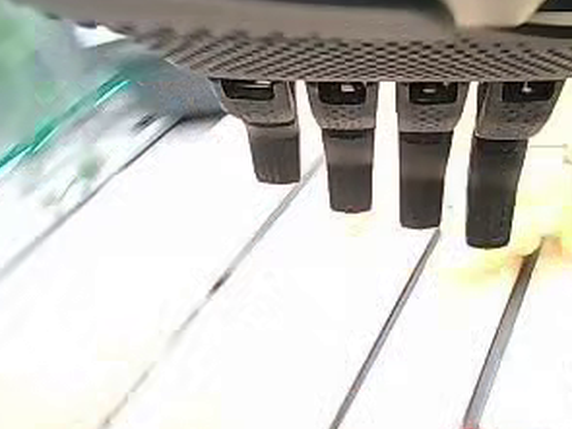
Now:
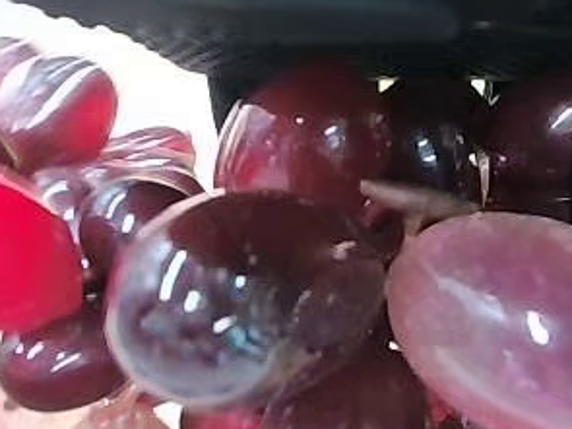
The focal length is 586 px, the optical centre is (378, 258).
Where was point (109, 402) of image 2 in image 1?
out of view
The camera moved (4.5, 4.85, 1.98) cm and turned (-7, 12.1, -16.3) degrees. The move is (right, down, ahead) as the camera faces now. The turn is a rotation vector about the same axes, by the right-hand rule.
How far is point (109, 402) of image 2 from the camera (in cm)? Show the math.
Same point in image 1: out of view, so can't triangulate
Depth by eye ≈ 8.2 cm
